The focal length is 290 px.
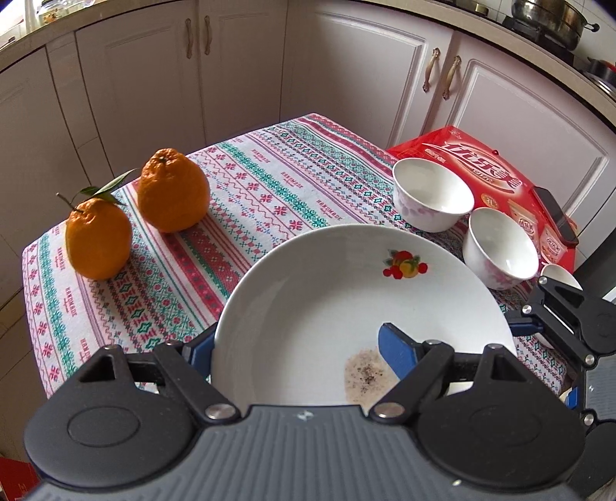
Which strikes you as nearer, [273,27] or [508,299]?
[508,299]

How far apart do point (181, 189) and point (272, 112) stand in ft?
3.475

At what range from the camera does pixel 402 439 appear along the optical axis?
0.165 ft

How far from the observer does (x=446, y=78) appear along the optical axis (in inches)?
24.01

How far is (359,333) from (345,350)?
0.014m

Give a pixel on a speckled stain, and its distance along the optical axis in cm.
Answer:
(366,376), 14.4 cm

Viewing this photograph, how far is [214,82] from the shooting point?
33.14 inches

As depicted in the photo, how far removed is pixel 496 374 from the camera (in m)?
0.084

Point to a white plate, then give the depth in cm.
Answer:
[327,308], 16.4 cm

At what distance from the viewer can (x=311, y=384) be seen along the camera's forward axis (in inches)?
5.46

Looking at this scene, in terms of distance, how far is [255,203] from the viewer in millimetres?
344

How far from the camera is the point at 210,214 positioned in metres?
0.322

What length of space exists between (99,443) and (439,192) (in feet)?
1.361

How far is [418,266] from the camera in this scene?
179 mm

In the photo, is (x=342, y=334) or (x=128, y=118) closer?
(x=342, y=334)

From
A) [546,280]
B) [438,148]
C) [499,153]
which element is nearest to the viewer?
[546,280]

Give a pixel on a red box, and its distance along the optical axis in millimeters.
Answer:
[485, 162], 517 millimeters

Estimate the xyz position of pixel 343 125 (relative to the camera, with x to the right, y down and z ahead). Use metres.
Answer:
(0.144, -0.499, 0.987)

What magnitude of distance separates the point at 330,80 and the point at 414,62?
348mm

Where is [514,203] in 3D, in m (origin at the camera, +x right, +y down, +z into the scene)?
(0.412, -0.110, 0.448)
